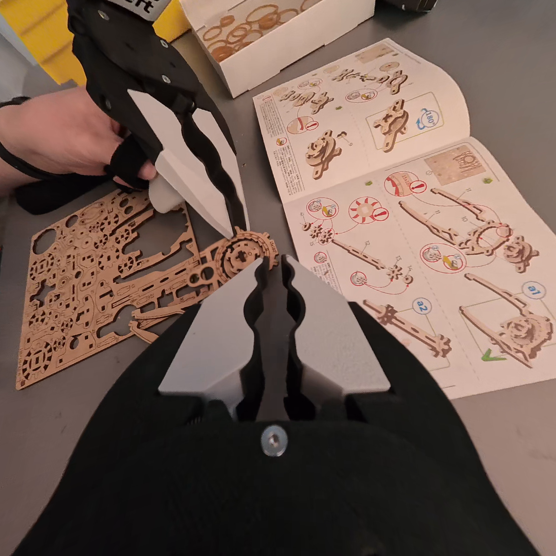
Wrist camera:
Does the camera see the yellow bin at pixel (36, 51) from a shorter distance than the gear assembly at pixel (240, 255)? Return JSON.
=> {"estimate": false}
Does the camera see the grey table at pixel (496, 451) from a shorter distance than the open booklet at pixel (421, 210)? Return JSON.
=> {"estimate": true}
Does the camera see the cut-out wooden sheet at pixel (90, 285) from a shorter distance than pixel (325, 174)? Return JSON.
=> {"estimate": false}
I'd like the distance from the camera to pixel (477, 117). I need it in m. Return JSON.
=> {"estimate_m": 0.171}
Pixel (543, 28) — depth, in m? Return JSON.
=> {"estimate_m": 0.183}
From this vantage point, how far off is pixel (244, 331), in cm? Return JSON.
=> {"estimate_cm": 8.2}
